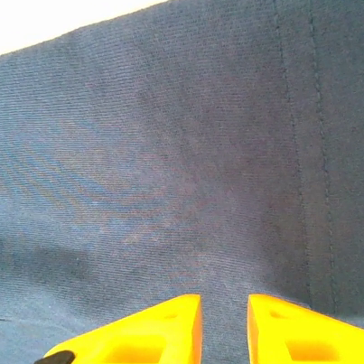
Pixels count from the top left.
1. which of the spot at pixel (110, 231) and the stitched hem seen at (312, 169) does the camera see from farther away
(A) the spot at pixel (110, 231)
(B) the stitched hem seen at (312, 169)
A
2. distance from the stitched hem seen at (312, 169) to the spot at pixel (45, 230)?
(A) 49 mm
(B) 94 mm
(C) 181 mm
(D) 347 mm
B
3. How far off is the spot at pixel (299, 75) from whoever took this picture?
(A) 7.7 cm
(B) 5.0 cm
A
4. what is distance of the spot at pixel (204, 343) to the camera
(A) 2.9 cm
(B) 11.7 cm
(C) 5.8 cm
B
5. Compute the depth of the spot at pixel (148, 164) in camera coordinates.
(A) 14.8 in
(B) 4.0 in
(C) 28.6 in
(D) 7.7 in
B
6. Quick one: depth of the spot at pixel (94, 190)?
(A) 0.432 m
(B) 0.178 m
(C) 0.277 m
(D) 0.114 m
D
